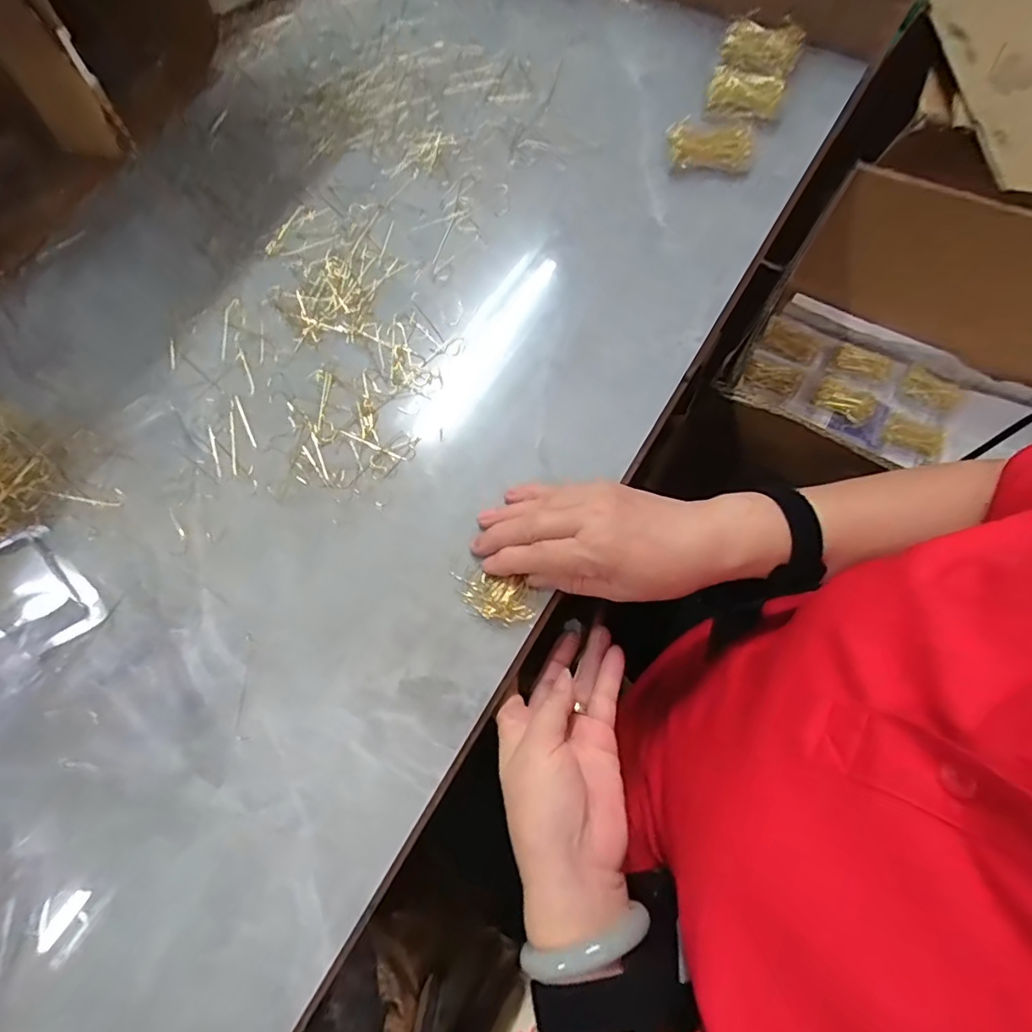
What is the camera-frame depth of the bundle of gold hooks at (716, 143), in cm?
45.1
